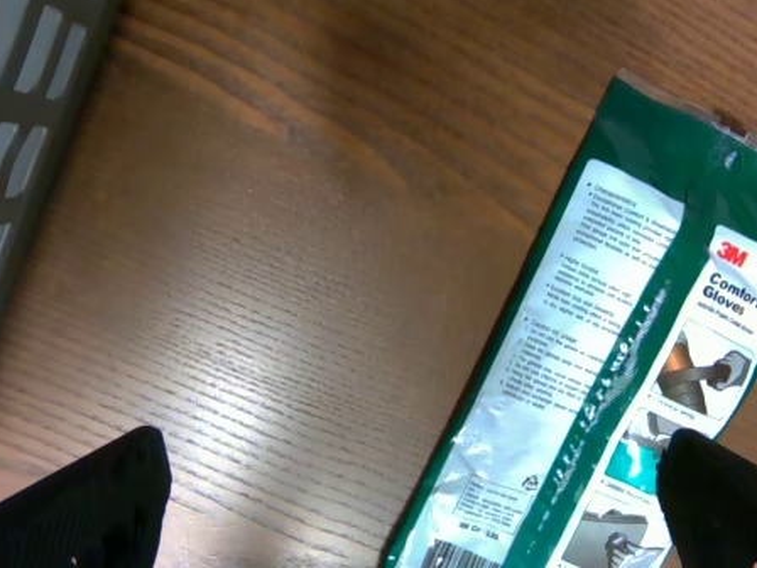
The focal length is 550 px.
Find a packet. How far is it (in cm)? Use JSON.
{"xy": [688, 232], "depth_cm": 25.5}
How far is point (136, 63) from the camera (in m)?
0.23
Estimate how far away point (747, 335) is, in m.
0.26
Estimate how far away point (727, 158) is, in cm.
25.9
